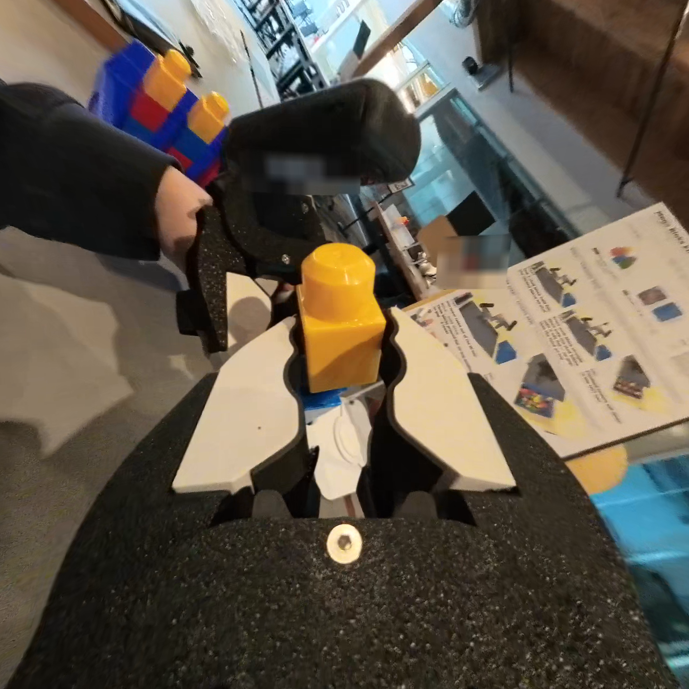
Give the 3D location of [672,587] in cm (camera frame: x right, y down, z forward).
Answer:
(362.8, 268.7, 320.0)

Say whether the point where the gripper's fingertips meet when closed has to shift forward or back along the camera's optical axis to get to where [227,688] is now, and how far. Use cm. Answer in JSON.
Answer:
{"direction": "back", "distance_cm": 10.6}

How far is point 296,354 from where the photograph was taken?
100 millimetres

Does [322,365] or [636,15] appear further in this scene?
[636,15]

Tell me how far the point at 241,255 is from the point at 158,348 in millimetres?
217

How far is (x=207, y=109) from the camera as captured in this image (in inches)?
15.64

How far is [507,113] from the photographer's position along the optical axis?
4.17m

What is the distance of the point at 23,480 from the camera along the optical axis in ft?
0.62

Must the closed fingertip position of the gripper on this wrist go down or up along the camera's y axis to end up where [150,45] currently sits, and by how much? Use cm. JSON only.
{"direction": "up", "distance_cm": 52.3}

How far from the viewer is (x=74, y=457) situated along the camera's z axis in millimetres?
216

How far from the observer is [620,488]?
291.5 cm

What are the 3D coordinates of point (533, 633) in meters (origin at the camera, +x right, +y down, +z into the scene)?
(0.026, 0.039, 0.039)

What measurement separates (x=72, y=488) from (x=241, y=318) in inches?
7.59

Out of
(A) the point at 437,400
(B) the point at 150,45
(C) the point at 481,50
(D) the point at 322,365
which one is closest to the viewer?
(A) the point at 437,400

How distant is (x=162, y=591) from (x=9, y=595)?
233mm

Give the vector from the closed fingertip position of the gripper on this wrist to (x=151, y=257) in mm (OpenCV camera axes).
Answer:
(-149, -56, 82)

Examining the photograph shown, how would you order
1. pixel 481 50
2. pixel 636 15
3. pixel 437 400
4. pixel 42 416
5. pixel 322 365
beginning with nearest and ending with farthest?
pixel 437 400
pixel 322 365
pixel 42 416
pixel 636 15
pixel 481 50

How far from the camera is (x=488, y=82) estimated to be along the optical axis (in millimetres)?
4425

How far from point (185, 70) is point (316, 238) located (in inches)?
15.09

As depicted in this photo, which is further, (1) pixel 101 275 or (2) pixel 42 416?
(1) pixel 101 275

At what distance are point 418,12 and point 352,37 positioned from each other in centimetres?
123.1

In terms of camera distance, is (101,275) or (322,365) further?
(101,275)

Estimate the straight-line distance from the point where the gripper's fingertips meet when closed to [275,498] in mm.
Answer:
95

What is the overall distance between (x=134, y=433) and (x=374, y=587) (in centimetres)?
28.7

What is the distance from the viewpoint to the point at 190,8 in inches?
31.31

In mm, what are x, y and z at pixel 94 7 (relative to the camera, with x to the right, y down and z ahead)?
(-375, -506, 434)

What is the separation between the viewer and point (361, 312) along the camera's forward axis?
4.27 inches
